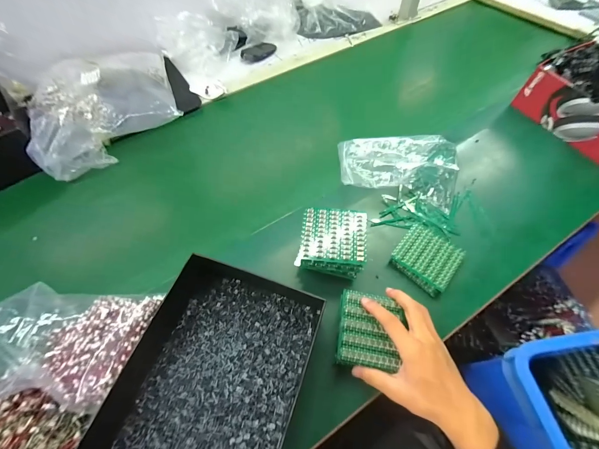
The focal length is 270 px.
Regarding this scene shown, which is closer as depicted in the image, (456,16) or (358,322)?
(358,322)

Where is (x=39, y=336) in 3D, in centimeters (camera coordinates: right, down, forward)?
(-31.1, 13.4, 31.8)

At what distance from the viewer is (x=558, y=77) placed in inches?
20.66

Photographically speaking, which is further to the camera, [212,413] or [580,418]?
[580,418]

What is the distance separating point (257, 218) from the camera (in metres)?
0.744

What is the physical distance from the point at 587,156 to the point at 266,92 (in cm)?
73.6

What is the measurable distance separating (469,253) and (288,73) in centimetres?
65.6

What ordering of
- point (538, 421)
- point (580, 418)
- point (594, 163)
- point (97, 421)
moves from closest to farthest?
point (97, 421), point (538, 421), point (580, 418), point (594, 163)

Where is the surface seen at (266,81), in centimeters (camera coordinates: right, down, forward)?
(-9.0, -39.0, 72.5)

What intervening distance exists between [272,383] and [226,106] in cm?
62.4

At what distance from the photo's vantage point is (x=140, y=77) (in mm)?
635

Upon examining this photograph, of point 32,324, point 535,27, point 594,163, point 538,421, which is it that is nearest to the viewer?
point 32,324

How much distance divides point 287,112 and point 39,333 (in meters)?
0.725

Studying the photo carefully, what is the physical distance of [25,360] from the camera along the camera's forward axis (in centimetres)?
31.7

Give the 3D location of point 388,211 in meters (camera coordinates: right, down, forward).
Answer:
(0.160, -0.023, 0.479)

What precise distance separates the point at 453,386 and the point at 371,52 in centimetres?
92.9

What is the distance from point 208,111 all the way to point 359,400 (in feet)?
2.187

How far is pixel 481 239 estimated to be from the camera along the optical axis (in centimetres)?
45.0

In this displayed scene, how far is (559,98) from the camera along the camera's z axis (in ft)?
1.753

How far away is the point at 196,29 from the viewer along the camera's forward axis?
72.2 centimetres

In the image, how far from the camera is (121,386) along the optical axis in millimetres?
284

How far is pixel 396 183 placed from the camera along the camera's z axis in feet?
1.541
